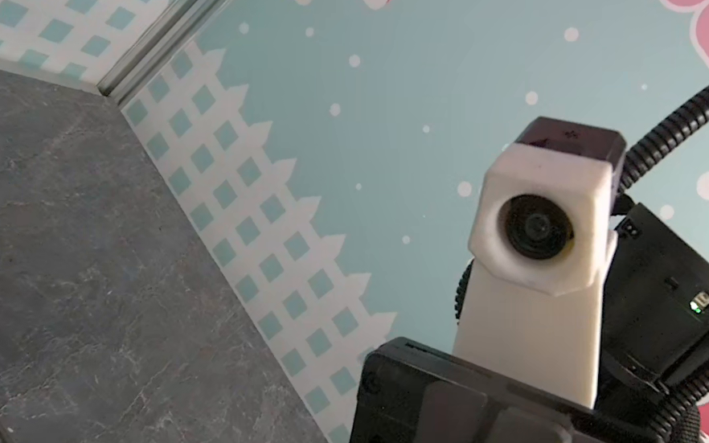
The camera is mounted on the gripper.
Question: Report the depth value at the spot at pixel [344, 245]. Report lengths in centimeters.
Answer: about 73.8 cm

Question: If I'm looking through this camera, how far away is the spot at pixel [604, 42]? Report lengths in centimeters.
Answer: about 61.9 cm

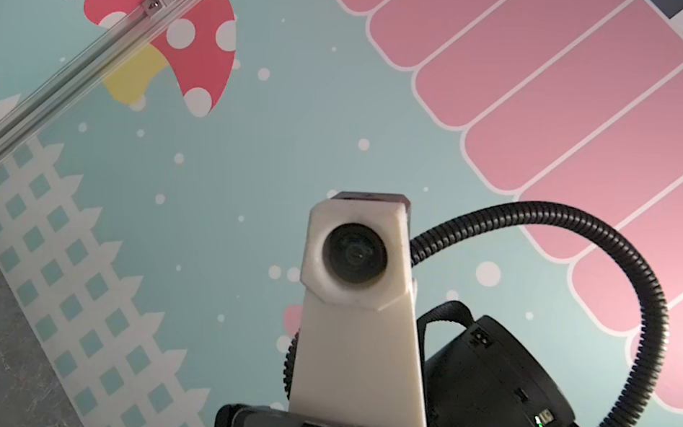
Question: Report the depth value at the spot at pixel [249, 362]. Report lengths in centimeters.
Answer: about 66.5 cm

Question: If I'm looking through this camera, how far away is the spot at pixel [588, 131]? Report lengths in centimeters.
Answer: about 70.4 cm

